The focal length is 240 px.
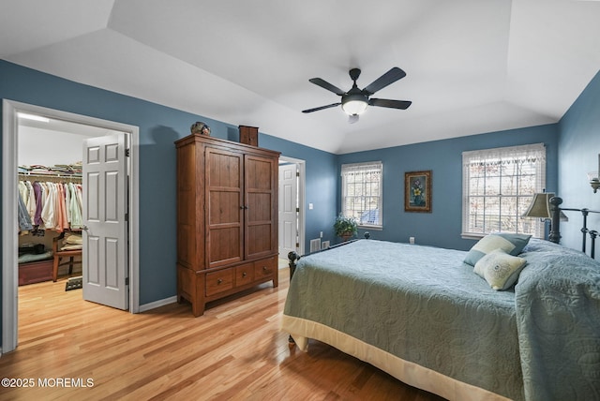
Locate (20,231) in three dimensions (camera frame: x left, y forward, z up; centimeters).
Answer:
(430, 367, -48)

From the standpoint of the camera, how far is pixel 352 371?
1837 mm

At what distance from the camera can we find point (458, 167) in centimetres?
424

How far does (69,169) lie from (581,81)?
22.9 feet

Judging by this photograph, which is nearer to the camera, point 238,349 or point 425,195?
point 238,349

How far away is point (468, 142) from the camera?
4.15 metres

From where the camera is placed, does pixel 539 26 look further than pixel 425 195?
No

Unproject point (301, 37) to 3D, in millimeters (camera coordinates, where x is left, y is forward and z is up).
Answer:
(-13, 2189, 1492)

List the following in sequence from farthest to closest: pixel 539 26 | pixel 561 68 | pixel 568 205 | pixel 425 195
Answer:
pixel 425 195
pixel 568 205
pixel 561 68
pixel 539 26

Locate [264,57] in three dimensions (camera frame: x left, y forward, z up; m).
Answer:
(0.37, 2.50, 1.50)

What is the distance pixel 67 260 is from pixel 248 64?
14.6 ft

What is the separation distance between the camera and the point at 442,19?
1.91m

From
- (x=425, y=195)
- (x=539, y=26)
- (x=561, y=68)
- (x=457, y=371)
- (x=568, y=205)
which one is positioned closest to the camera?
(x=457, y=371)

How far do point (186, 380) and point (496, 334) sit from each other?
2.02 meters

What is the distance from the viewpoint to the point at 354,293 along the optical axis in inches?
70.9

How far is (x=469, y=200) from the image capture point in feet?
13.7

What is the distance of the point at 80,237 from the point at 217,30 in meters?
4.21

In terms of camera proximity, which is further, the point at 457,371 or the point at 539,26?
the point at 539,26

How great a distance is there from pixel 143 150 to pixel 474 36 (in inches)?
139

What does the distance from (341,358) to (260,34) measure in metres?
2.91

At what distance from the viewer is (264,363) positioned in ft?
6.30

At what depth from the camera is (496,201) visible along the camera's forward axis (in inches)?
157

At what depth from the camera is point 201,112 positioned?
10.6 ft
